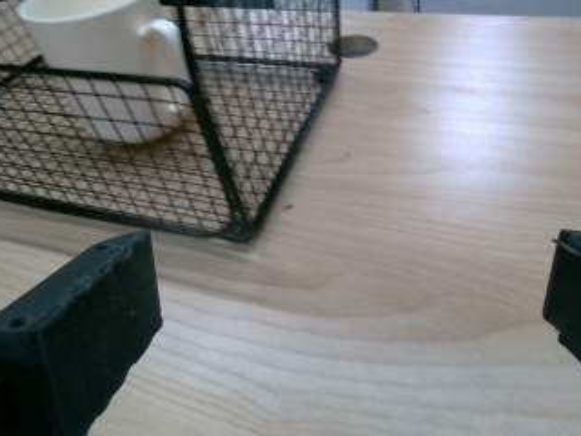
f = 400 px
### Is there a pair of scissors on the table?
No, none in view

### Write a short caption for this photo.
Mug in a black wire basket

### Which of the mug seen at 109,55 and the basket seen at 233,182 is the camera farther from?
The mug.

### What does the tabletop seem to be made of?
It seems to be made of light wood or a wood-look laminate.

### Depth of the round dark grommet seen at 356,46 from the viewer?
About 14.9 inches.

